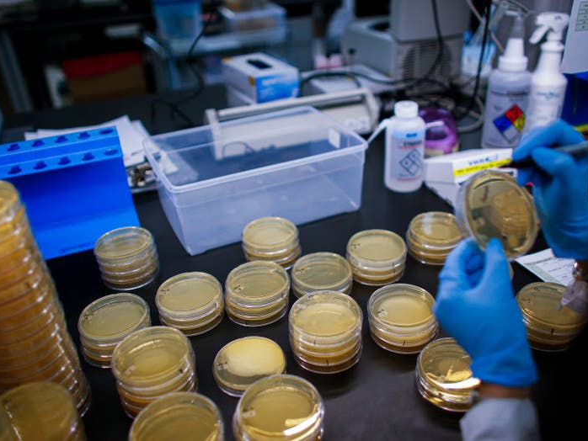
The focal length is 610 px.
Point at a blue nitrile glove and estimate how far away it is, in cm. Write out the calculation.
Location: (485, 315)
Edge pixels: (460, 242), (512, 385)
Apparent size = √((512 − 460)² + (385 − 242)²) = 152 px
Actual size ≈ 15.3 cm
Distance from the camera = focal length × actual size / apparent size = 610 × 15.3 / 152 = 61.4 cm
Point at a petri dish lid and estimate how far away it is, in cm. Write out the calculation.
Location: (497, 212)
Edge pixels: (465, 181), (531, 245)
Apparent size = √((531 − 465)² + (245 − 181)²) = 92 px
Actual size ≈ 10.2 cm
Distance from the camera = focal length × actual size / apparent size = 610 × 10.2 / 92 = 67.6 cm
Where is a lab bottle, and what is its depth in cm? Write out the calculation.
Location: (404, 148)
Edge pixels: (403, 192), (407, 101)
Apparent size = √((407 − 403)² + (192 − 101)²) = 91 px
Actual size ≈ 14.9 cm
Distance from the camera = focal length × actual size / apparent size = 610 × 14.9 / 91 = 99.9 cm
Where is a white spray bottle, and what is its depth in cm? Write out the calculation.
Location: (547, 71)
Edge pixels: (542, 125), (553, 13)
Apparent size = √((553 − 542)² + (125 − 13)²) = 113 px
Actual size ≈ 18.9 cm
Distance from the camera = focal length × actual size / apparent size = 610 × 18.9 / 113 = 102.0 cm
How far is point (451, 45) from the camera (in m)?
1.341
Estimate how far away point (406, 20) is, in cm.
126.2
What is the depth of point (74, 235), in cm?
90.1
